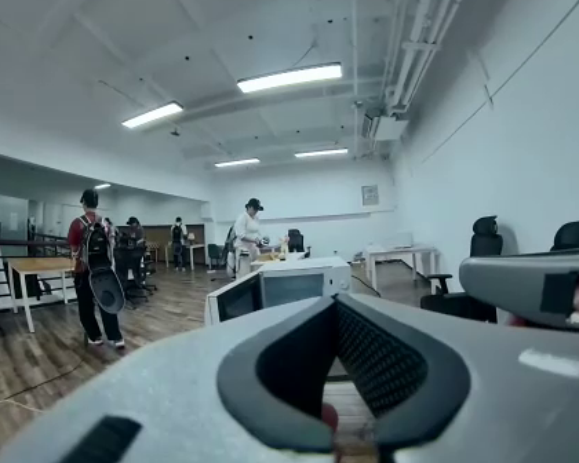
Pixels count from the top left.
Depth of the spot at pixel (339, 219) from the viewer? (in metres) 5.737 metres.
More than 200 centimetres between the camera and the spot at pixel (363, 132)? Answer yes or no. Yes.
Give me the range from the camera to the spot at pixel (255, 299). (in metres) 1.001 metres.
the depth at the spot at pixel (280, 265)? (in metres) 1.170 metres.
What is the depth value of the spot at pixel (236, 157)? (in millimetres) 5690 millimetres.
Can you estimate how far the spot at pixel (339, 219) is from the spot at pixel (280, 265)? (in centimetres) 482.0 centimetres.
